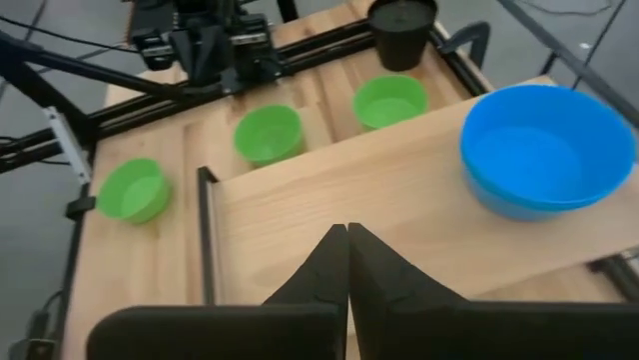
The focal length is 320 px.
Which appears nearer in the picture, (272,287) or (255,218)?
(272,287)

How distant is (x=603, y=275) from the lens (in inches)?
14.78

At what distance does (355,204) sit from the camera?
1.094 feet

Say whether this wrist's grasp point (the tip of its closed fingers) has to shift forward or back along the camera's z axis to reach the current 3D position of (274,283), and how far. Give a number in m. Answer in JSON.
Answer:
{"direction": "forward", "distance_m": 0.192}

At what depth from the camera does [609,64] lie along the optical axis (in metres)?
1.505

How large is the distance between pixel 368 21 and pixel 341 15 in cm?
20.0

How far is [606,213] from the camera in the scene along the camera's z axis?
274 millimetres

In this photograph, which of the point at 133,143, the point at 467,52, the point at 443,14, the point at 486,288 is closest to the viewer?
the point at 486,288

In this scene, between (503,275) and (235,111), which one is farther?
(235,111)

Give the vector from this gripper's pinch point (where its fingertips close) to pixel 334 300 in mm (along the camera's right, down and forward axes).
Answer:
(-7, 3, -50)

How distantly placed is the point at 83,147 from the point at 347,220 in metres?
0.616

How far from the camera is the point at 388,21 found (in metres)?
0.551

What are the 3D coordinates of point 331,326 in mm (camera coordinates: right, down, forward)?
(2, 15, 35)

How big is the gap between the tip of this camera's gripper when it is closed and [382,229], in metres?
0.213

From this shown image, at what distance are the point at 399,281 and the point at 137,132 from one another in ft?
2.406

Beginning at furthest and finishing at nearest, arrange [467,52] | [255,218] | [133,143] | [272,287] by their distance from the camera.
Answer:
[133,143] → [467,52] → [255,218] → [272,287]

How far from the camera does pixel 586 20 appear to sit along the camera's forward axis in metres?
1.669

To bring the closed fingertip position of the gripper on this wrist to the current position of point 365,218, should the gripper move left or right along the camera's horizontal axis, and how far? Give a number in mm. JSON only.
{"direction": "right", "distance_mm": 38}

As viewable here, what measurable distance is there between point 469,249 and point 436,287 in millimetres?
253

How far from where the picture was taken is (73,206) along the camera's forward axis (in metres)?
0.594

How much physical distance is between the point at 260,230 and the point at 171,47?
28.6 centimetres

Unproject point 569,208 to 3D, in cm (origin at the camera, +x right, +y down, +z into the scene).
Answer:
(18.9, 1.9, 23.9)

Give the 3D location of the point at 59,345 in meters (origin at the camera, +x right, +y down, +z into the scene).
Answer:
(-0.371, 0.234, 0.462)

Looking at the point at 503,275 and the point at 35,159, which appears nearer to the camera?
the point at 503,275

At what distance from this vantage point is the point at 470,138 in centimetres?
29.7

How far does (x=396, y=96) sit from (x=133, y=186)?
49.2cm

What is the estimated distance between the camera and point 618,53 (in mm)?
1524
